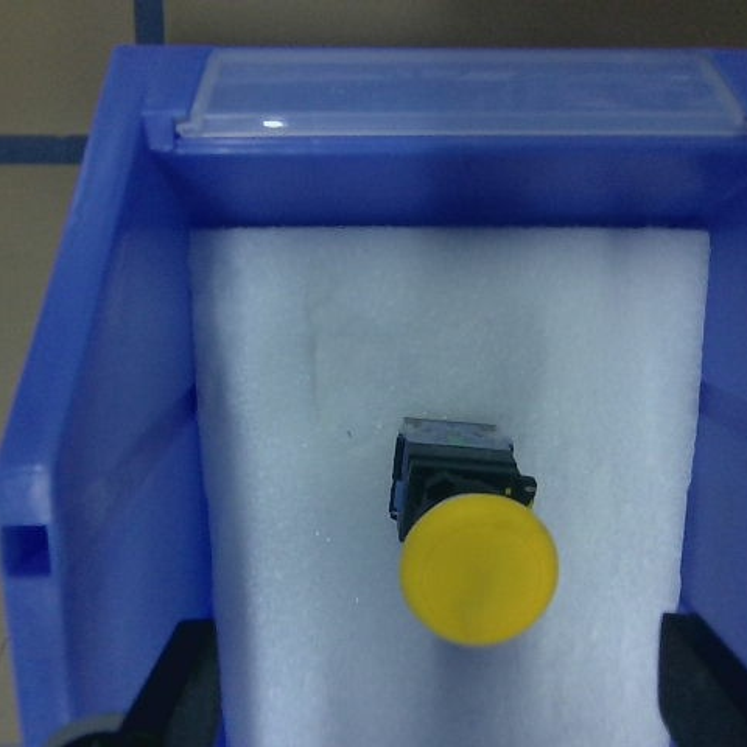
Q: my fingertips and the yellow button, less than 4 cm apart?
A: yes
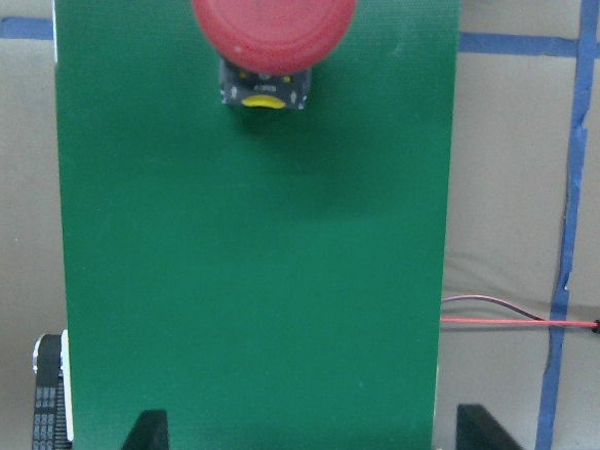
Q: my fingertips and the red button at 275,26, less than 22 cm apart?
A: yes
